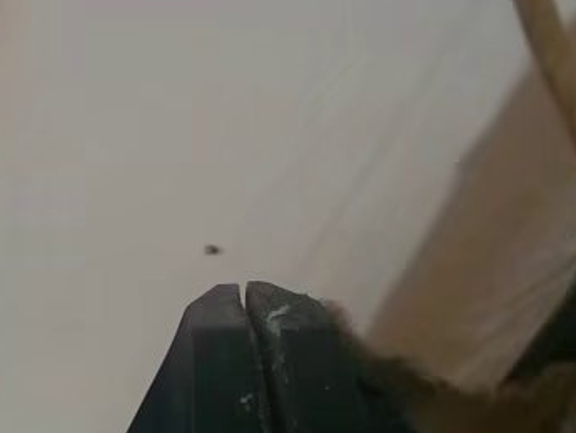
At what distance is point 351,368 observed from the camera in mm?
70

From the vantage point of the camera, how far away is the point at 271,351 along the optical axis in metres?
0.07

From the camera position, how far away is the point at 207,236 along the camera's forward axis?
10.57 inches

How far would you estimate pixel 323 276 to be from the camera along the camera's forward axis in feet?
0.80

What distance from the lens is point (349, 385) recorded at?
2.67 inches

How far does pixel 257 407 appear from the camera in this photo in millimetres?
65

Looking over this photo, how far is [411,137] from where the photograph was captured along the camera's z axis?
0.28 m
